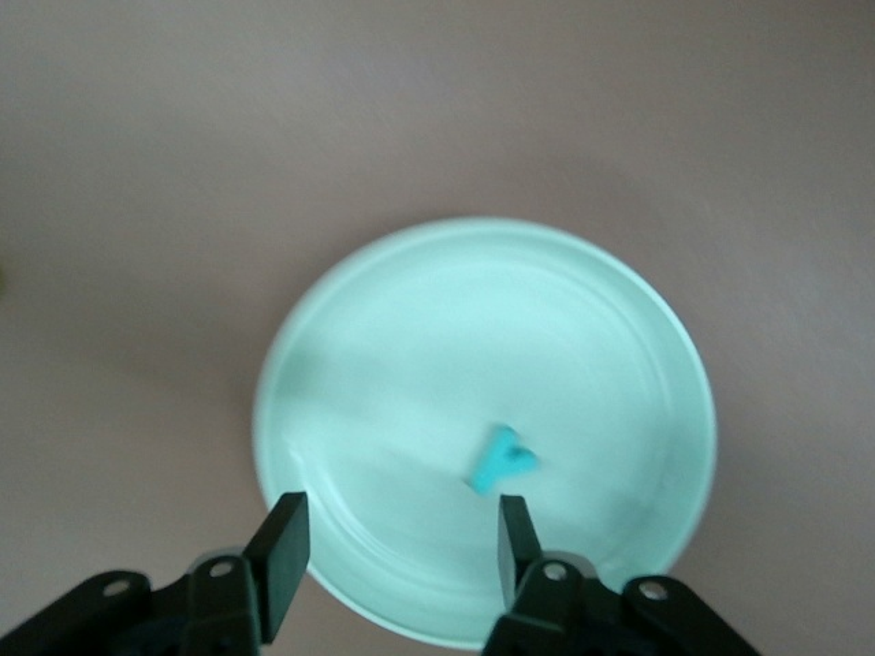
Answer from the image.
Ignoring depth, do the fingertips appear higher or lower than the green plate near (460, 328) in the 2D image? lower
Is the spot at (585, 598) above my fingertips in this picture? no
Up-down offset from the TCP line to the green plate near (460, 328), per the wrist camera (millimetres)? 51 up
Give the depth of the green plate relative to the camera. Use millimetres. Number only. 240
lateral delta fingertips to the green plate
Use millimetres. 20 to the right
